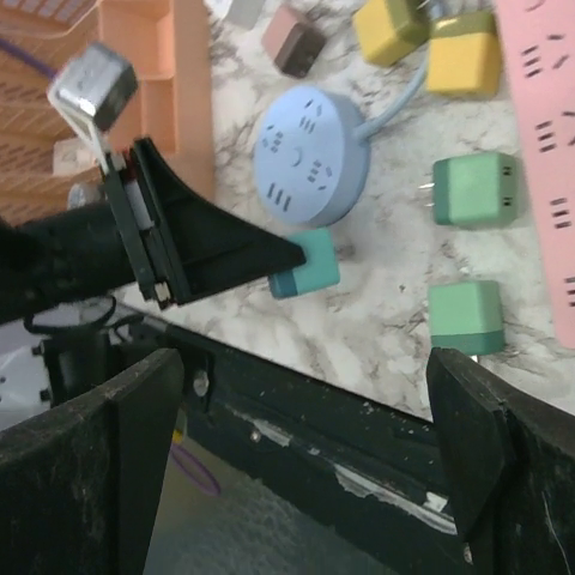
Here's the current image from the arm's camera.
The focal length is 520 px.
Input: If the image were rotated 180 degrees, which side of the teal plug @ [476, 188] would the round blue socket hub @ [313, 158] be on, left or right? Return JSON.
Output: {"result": "right"}
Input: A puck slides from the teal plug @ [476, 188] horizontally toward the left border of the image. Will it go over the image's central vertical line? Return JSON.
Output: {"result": "yes"}
